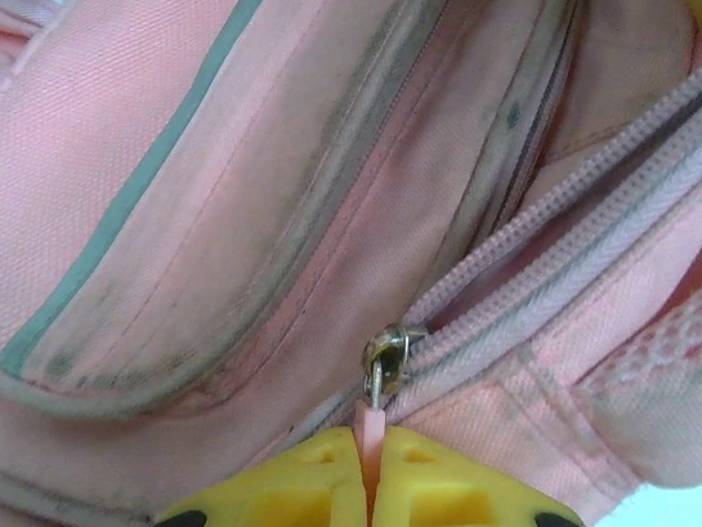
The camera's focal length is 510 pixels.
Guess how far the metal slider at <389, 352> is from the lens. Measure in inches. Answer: I'd estimate 3.4 in.
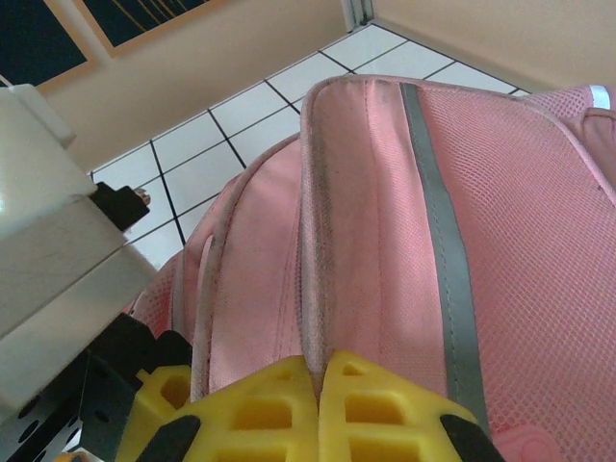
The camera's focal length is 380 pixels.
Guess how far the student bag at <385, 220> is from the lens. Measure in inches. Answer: I'd estimate 6.3 in.
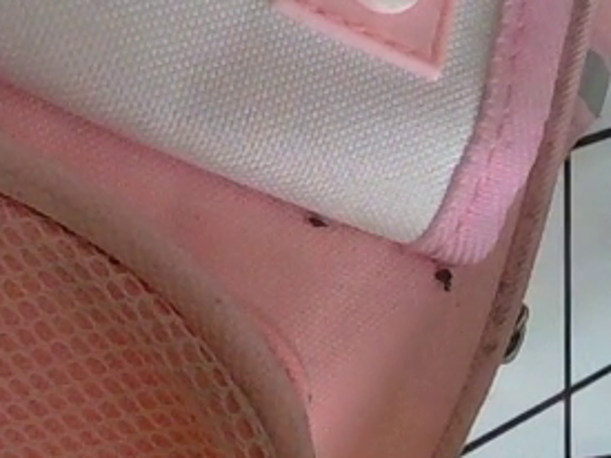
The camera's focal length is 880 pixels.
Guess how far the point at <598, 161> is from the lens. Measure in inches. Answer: I'd estimate 13.3 in.
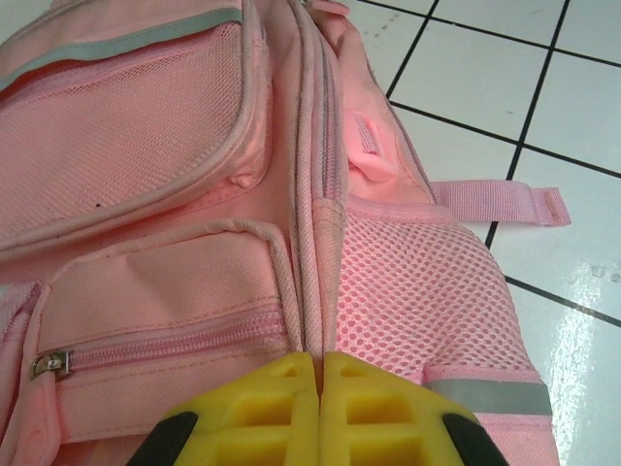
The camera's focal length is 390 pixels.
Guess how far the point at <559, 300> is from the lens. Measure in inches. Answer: I'd estimate 8.7 in.
